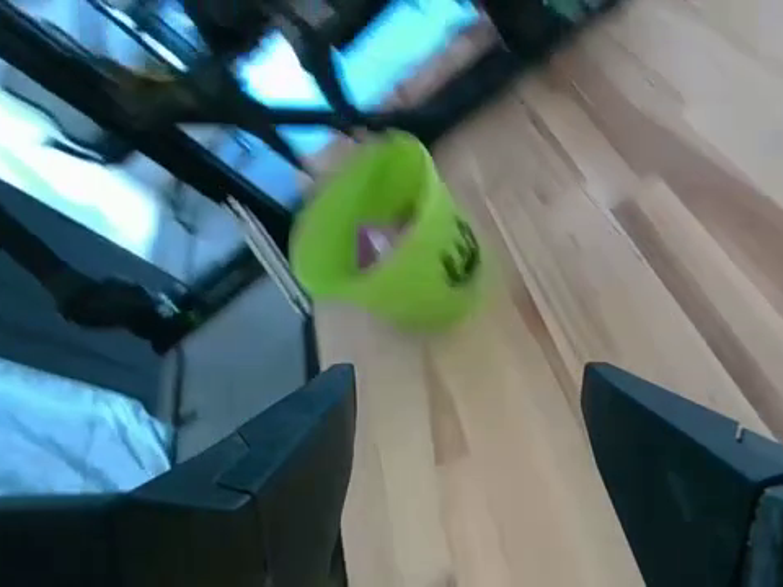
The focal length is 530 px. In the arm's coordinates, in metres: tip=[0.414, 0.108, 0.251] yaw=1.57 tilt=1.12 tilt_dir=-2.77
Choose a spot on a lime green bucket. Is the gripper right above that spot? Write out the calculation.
Lime green bucket: at (416, 287)
Where the gripper would land: (739, 564)
Offset right in the image ≈ -0.153 m
Offset up in the image ≈ 0.197 m
Image right, in the arm's axes = (cos(yaw), sin(yaw)) = (cos(1.57), sin(1.57)) = (0.001, 1.000)
Image up, in the arm's axes = (-sin(yaw), cos(yaw)) = (-1.000, 0.001)
Move = offset right · image right + offset up · image up = -0.153 · (0.001, 1.000) + 0.197 · (-1.000, 0.001) = (-0.197, -0.153) m
Goal = tip + move = (0.414, 0.108) + (-0.197, -0.153) = (0.217, -0.045) m
Distance to move = √((-0.197)² + (-0.153)²) = 0.249 m
Lined up (within 0.02 m)? 0.249 ≥ 0.02, so no
